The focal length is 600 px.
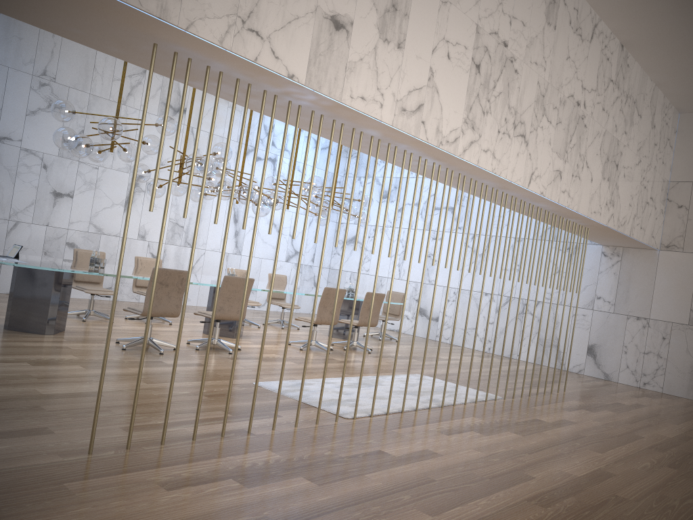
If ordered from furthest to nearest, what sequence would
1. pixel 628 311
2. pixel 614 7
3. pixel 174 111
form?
pixel 174 111
pixel 628 311
pixel 614 7

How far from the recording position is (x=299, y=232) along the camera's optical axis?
1517 centimetres

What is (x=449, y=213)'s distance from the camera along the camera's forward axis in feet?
45.4

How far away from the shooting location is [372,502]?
11.3 feet

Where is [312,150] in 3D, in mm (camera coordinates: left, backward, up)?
(866, -15203, 2769)

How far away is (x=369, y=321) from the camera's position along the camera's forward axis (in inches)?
209

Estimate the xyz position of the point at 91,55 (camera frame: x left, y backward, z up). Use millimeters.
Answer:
(4627, -10898, 3705)

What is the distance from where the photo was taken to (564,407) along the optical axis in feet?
24.8

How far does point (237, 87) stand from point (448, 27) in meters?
2.24

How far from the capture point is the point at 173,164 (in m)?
3.72

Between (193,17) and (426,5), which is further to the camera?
(426,5)

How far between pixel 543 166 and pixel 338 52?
355cm

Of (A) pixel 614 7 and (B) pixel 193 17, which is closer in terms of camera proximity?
(B) pixel 193 17

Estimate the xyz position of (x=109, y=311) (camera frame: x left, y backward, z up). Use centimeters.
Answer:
(398, -1009, -86)

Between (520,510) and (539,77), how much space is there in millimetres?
4745

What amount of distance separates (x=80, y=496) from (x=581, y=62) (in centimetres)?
715

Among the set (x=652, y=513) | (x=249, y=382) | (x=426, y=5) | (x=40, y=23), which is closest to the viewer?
(x=40, y=23)

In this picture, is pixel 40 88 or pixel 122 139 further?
pixel 122 139

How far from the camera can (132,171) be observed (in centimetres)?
850

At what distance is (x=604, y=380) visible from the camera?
437 inches

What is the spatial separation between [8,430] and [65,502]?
1.12 meters

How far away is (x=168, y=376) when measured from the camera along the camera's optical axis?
230 inches

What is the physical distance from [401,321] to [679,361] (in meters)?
7.15
